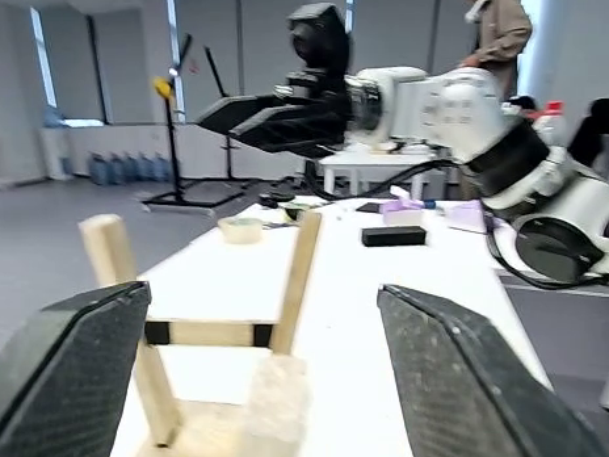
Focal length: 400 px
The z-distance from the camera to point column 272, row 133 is 31.7 centimeters.
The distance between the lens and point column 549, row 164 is 36.7 centimeters.
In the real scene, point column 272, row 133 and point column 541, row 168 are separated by 23.4 centimeters, point to point.
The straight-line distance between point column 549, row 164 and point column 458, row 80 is 10.6 centimeters.
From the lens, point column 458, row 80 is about 36.6 centimeters away.
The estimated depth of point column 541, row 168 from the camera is 36.8 centimeters.
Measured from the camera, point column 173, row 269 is 81.5 centimeters away.
